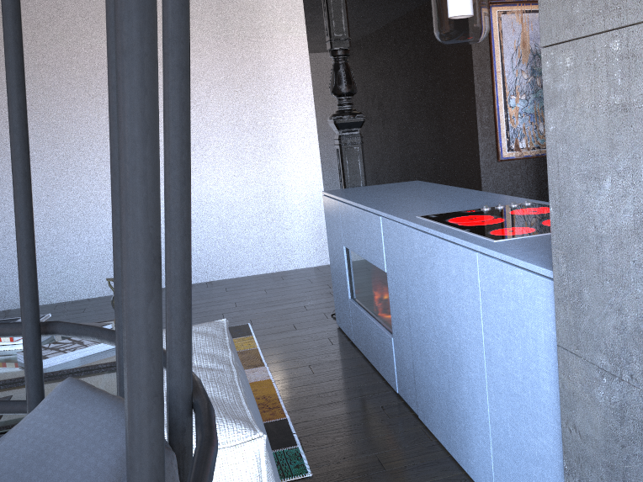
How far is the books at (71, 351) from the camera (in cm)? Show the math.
Edges: (19, 368), (104, 343)
True size ≈ 35.5 cm
Apparent size = sqrt((104 - 19)^2 + (368 - 343)^2) = 89 px
Focal length ≈ 750 px
Depth = focal length * true size / apparent size = 750 * 35.5 / 89 = 299.2 cm
